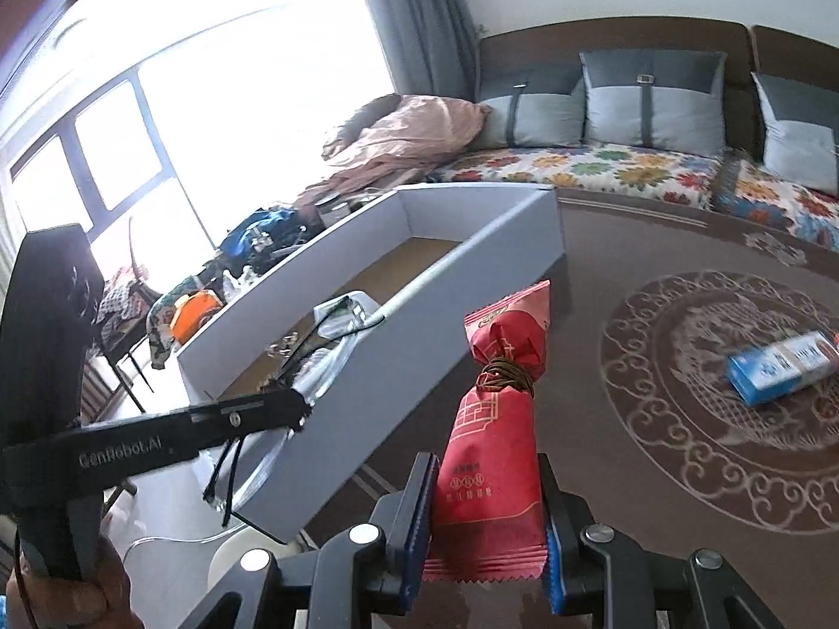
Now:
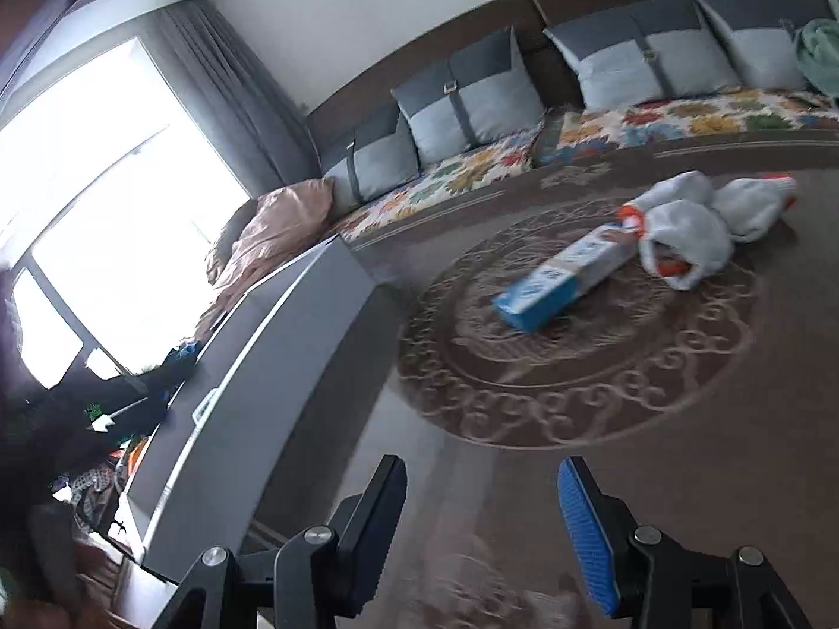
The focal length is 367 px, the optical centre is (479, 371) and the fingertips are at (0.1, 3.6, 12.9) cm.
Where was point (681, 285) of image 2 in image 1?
out of view
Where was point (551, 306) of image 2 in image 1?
[777, 392]
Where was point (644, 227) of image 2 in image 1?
out of view
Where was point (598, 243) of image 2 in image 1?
[816, 351]
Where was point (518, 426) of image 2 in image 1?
[730, 493]
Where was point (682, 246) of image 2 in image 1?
out of view
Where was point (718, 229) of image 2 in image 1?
out of view
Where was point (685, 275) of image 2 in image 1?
out of view
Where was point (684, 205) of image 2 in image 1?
out of view
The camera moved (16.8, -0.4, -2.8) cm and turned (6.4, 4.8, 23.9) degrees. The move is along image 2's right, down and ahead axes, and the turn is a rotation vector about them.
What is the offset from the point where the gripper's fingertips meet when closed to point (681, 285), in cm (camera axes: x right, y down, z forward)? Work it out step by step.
Match in image 1: out of view, so can't triangulate
Estimated depth ≈ 24.5 cm
Right of the camera ≈ 15.5 cm
Down from the camera ≈ -6.6 cm
Offset = (right, down, depth) - fingertips = (15.5, -6.6, 24.5) - (0.1, 3.6, 12.9) = (15.4, -10.2, 11.6) cm
Is that point where the fingertips would close? no
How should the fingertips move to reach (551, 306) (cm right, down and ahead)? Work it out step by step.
Match in image 1: (777, 392)
Lens distortion: too large to triangulate
Estimated depth ≈ 29.1 cm
Right of the camera ≈ 5.9 cm
Down from the camera ≈ -5.3 cm
Offset = (right, down, depth) - fingertips = (5.9, -5.3, 29.1) - (0.1, 3.6, 12.9) = (5.8, -8.9, 16.2) cm
Is that point where the fingertips would close? no
